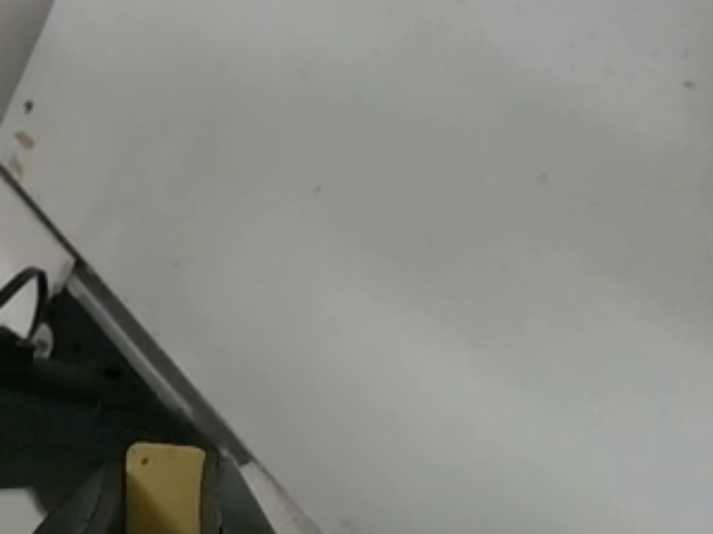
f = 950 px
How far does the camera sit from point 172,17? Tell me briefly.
I'd say 54.9 cm.
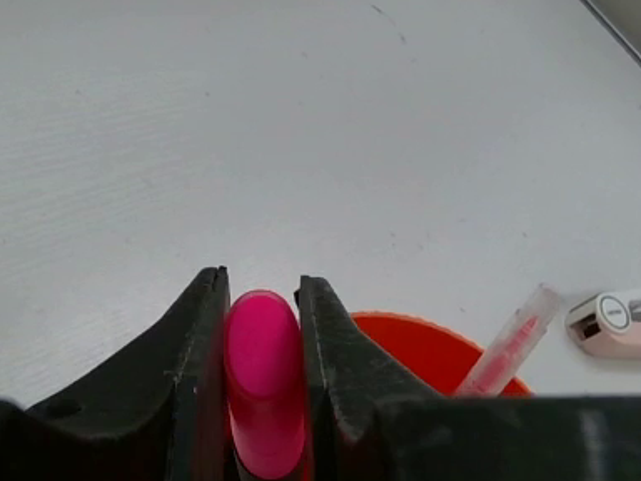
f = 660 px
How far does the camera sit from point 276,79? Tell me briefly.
I'd say 41.8 cm.
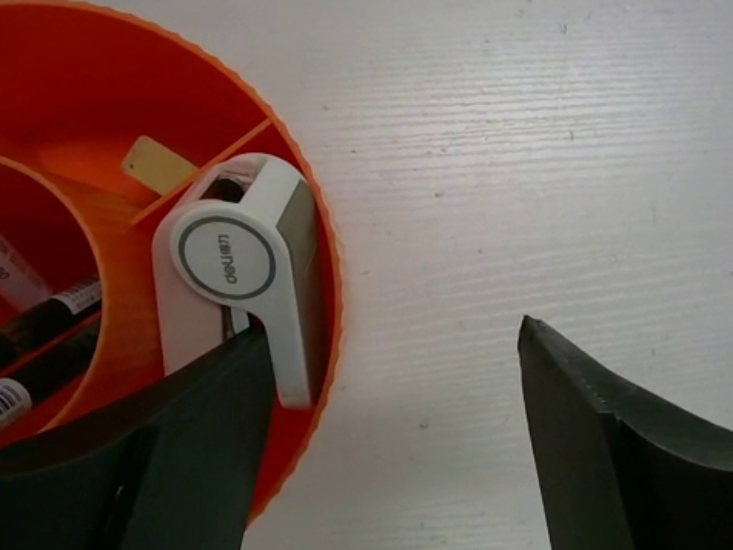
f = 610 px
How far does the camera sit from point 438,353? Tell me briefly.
I'd say 24.1 cm.
